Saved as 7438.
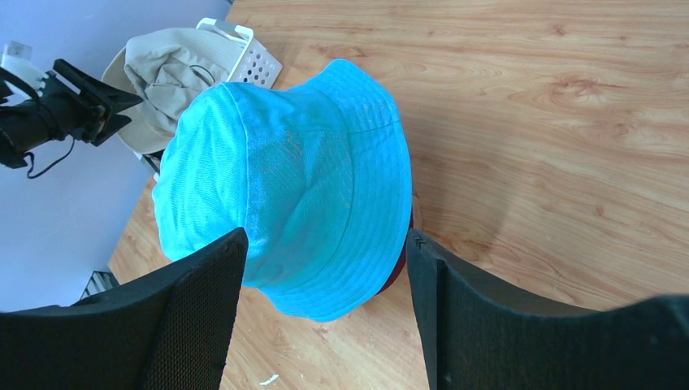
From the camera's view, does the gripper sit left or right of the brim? right
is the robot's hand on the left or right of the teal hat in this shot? right
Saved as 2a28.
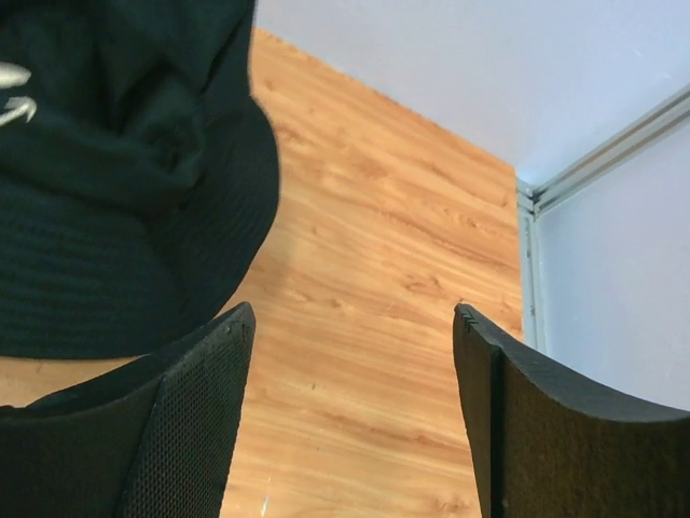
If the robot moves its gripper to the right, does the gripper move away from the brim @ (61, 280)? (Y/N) Y
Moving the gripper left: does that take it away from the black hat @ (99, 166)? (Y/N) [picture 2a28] N
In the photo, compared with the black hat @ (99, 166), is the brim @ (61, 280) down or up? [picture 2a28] down
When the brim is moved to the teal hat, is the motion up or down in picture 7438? up
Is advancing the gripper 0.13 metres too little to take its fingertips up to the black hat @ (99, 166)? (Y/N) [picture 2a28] N
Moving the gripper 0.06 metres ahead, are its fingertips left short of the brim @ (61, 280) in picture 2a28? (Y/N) N
